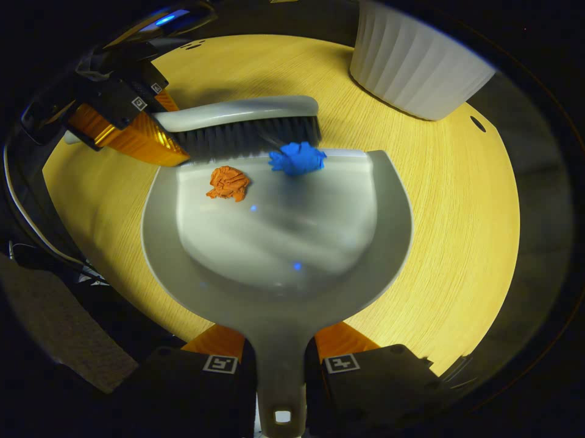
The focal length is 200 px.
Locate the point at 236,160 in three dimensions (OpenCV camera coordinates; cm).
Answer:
(-5.3, -6.4, 17.3)

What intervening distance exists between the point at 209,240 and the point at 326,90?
0.264 meters

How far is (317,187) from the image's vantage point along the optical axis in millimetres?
173

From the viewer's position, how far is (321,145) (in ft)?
0.641

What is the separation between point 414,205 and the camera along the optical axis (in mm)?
181

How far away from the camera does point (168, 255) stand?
0.128 metres

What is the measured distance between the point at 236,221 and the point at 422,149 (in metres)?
0.246

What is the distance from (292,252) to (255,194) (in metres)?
0.067

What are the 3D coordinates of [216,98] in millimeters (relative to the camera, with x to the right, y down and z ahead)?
(-103, -193, 208)

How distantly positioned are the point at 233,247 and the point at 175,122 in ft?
0.420

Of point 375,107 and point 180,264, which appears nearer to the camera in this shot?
point 180,264

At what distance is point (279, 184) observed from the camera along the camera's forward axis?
0.566 ft

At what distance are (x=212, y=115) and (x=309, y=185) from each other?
0.352ft

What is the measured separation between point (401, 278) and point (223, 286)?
0.546 feet

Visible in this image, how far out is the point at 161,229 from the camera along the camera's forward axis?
0.445ft

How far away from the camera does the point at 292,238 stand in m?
0.163

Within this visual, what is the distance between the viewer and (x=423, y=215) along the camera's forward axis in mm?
179

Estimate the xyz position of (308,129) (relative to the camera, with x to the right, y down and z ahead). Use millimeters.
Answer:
(14, -86, 149)

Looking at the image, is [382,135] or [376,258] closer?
[376,258]

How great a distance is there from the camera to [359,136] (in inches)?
7.81
